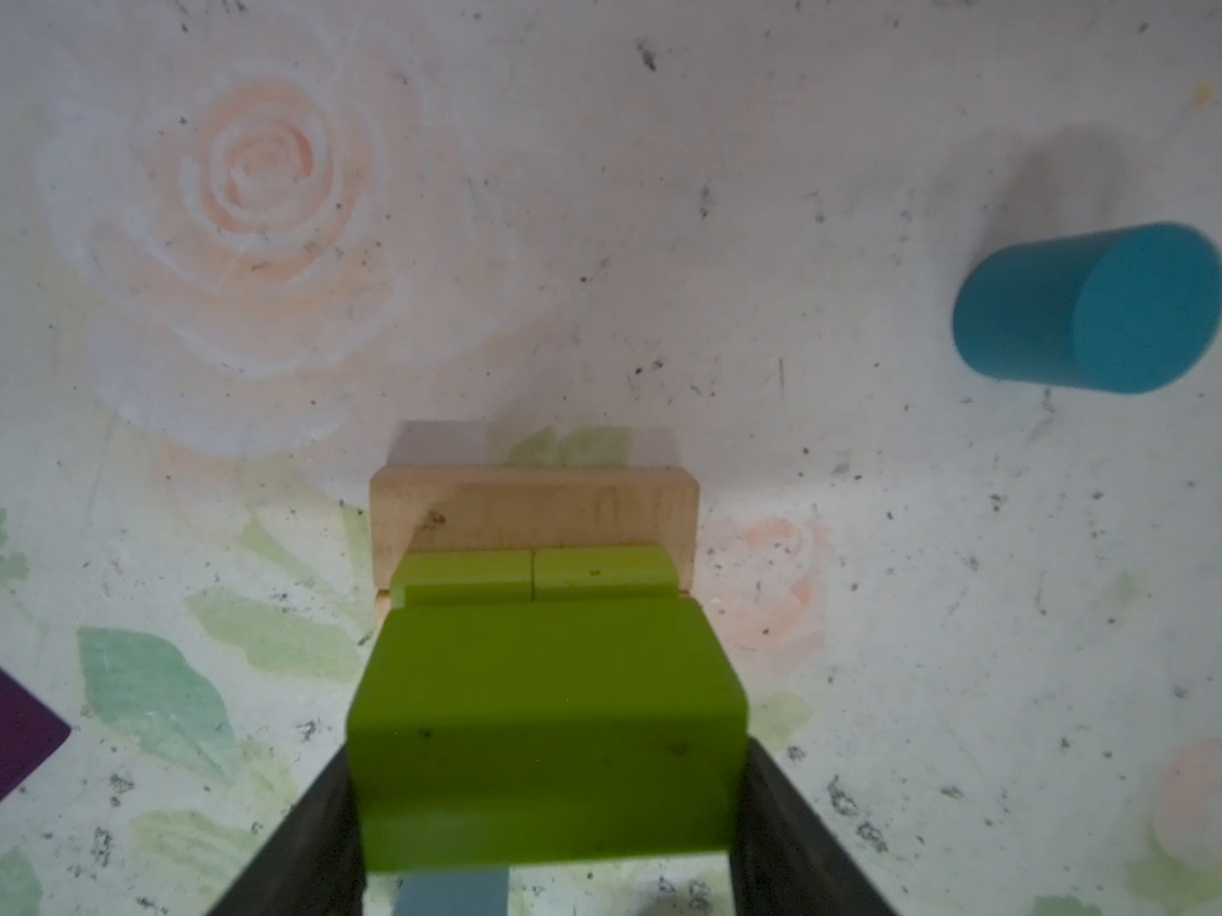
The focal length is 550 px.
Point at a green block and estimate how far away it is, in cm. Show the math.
Pixel: (575, 573)
Edge pixels: (534, 575), (676, 570)
Apparent size = √((676 - 534)² + (575 - 570)²) = 142 px
Physical size ≈ 3.0 cm
Depth = focal length × physical size / apparent size = 550 × 3.0 / 142 = 11.6 cm
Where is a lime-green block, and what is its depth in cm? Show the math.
Pixel: (548, 724)
Edge pixels: (347, 742), (746, 722)
Apparent size = √((746 - 347)² + (742 - 722)²) = 400 px
Physical size ≈ 5.9 cm
Depth = focal length × physical size / apparent size = 550 × 5.9 / 400 = 8.1 cm
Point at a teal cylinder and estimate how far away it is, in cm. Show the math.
Pixel: (1099, 309)
Edge pixels: (1078, 236), (1102, 390)
Apparent size = √((1102 - 1078)² + (390 - 236)²) = 156 px
Physical size ≈ 2.9 cm
Depth = focal length × physical size / apparent size = 550 × 2.9 / 156 = 10.2 cm
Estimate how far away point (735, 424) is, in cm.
13.6
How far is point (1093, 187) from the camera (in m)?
0.13
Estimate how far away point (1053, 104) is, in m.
0.12
